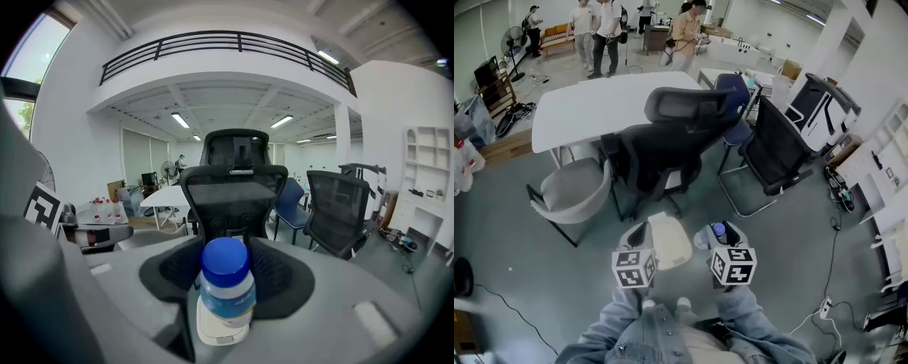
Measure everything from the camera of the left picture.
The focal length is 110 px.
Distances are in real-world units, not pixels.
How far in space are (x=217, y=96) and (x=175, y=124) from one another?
2.383 m

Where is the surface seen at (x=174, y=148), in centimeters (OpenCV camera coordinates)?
(-249.7, -161.8, 484.1)

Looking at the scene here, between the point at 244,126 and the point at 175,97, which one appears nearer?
the point at 175,97

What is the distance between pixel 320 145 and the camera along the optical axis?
4127mm

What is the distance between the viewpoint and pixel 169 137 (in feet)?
15.877

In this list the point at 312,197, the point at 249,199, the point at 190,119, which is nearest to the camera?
the point at 249,199

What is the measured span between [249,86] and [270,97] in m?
0.532

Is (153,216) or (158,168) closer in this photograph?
(153,216)

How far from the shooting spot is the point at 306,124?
3519 millimetres

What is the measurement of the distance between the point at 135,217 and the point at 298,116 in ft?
18.511

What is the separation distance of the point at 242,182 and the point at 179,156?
4829 mm

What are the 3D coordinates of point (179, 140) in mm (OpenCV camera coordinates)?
(-2257, -1972, 4757)

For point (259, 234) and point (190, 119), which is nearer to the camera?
point (259, 234)

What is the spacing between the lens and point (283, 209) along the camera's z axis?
4.023 feet

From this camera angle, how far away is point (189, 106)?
2474mm

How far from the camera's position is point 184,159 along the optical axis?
15.693 ft

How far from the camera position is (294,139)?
442.9 centimetres

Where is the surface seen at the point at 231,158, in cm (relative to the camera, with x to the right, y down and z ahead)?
(1.7, -9.4, 43.2)

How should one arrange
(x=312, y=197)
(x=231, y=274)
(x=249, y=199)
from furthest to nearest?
1. (x=312, y=197)
2. (x=249, y=199)
3. (x=231, y=274)

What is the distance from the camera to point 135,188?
2466 mm

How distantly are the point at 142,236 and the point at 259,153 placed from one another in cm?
64.6

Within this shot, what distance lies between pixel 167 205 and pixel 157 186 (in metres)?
3.345

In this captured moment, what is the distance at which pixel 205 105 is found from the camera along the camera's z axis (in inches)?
104.02
